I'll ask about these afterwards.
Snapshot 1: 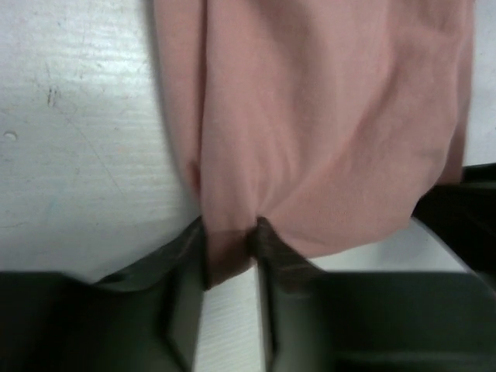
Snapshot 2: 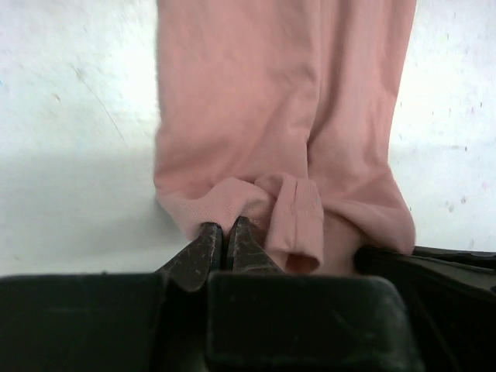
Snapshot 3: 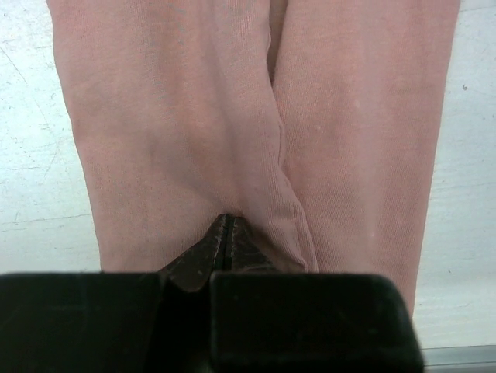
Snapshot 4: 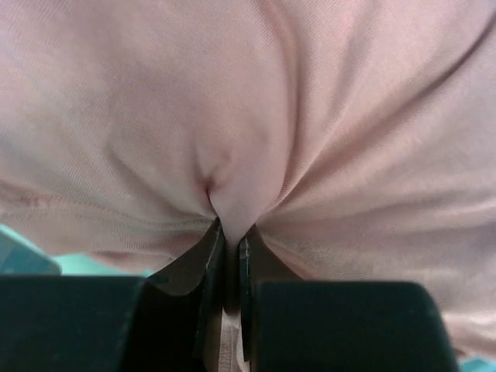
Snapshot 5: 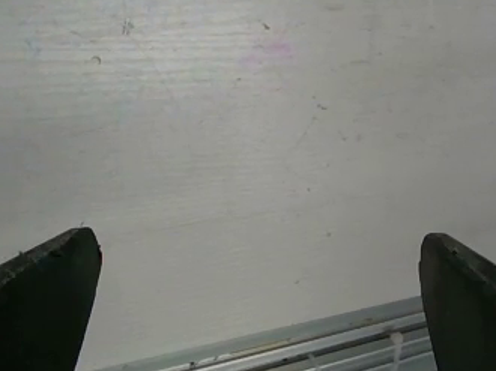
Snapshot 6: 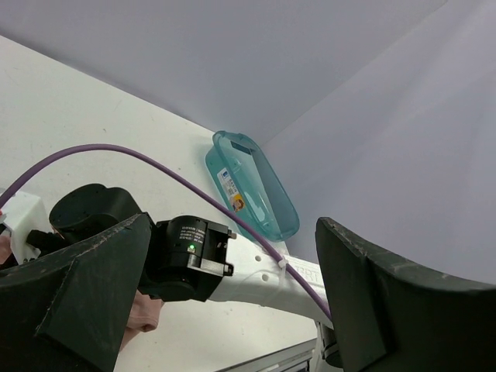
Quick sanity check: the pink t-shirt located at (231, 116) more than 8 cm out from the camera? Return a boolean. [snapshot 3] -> True
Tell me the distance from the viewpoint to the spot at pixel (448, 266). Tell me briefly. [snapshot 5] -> Maybe 12.2 cm.
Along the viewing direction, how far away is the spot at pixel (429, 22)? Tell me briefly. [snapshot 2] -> Maybe 24.0 cm.
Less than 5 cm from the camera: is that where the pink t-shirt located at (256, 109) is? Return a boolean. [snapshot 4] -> False
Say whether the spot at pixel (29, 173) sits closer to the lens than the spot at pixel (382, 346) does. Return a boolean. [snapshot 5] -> True
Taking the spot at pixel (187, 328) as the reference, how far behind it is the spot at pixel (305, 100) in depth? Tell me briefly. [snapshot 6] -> 47.9 cm behind.
